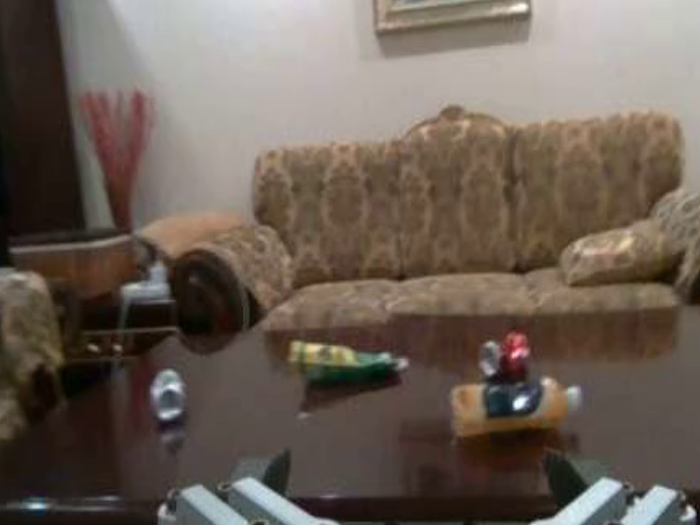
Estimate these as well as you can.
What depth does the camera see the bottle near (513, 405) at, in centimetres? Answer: 83.3 centimetres
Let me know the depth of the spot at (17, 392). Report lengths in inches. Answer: 63.6 inches
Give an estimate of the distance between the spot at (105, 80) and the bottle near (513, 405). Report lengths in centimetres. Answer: 298.3 centimetres
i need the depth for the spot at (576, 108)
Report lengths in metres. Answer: 2.634 metres
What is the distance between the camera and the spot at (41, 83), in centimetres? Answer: 299.7 centimetres
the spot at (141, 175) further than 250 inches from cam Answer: no
